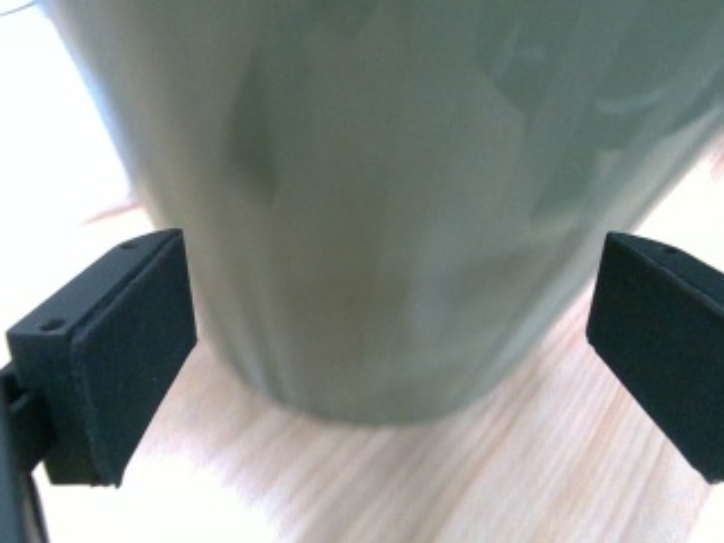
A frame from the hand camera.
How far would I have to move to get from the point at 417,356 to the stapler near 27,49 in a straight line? There isn't a stapler in this view.
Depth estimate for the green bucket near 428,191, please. 3.6 in
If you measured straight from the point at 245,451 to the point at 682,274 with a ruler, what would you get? 6.0 in
